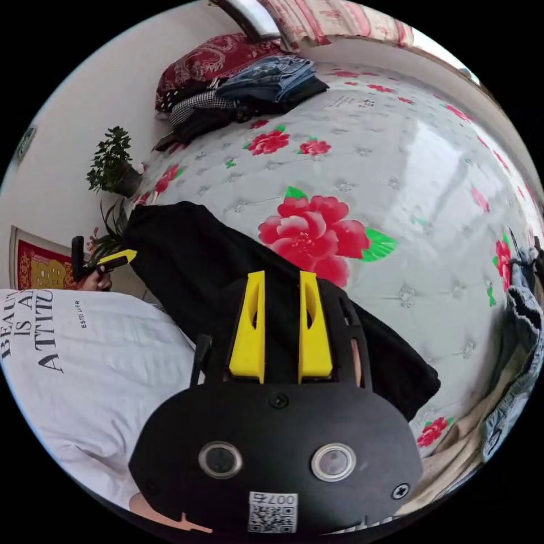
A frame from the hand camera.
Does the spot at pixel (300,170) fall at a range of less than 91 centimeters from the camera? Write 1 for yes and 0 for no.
1
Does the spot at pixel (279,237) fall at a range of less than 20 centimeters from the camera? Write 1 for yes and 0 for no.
0
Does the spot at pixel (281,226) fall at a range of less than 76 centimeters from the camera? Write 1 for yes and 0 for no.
1
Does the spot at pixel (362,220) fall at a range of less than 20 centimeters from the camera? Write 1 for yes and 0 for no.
0
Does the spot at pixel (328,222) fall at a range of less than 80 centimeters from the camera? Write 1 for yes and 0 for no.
1
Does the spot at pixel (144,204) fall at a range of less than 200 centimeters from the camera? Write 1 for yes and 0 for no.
1
